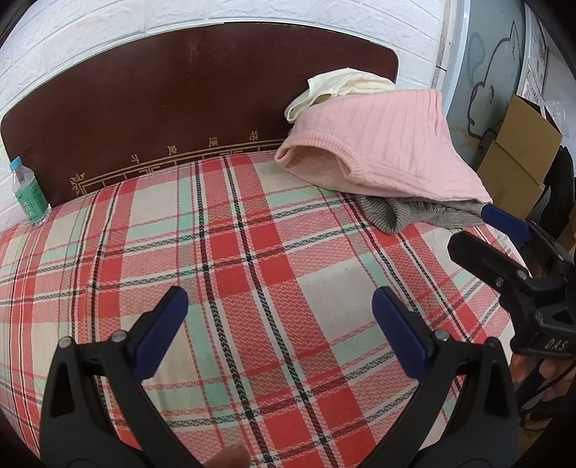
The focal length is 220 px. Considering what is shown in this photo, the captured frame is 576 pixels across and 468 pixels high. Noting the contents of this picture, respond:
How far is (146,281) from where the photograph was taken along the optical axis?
20.1cm

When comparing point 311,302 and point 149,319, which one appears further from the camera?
point 311,302

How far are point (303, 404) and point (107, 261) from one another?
10.25 inches

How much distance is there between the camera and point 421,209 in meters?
0.29

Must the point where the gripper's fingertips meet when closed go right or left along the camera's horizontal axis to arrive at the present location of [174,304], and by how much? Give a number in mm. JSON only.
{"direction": "left", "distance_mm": 49}

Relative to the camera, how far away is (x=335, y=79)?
0.29 meters

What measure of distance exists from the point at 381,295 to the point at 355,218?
19.1cm

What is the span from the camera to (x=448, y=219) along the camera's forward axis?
28.4 cm

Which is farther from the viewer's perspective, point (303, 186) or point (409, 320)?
point (303, 186)

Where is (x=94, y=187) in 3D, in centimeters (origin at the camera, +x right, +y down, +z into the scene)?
(-33.2, -7.3, 28.8)

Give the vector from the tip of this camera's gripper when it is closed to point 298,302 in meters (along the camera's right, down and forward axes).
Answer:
(0.018, 0.035, 0.071)

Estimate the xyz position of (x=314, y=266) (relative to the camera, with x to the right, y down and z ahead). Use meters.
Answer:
(0.036, 0.040, 0.229)

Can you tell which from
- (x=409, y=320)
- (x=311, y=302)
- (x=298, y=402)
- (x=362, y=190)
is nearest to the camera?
(x=409, y=320)

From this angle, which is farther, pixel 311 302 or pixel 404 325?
pixel 311 302

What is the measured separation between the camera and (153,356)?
6.4 centimetres

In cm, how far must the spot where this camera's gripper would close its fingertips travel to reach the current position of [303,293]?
8.5

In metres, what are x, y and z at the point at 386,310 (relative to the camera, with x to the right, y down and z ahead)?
(0.049, 0.038, 0.090)

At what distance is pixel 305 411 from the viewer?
134mm

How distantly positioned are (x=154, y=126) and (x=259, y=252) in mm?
249

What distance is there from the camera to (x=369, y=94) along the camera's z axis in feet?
0.82

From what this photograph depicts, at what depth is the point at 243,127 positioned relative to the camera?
0.33 meters

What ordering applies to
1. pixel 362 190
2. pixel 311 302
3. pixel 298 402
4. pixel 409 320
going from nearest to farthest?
pixel 409 320 → pixel 298 402 → pixel 311 302 → pixel 362 190

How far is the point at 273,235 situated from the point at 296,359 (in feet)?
0.44

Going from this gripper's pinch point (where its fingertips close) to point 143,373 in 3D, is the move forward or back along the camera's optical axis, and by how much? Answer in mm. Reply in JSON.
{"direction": "back", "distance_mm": 75}

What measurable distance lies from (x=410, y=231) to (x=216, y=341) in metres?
0.28

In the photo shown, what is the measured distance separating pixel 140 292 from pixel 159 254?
0.05 metres

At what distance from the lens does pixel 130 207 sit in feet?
0.88
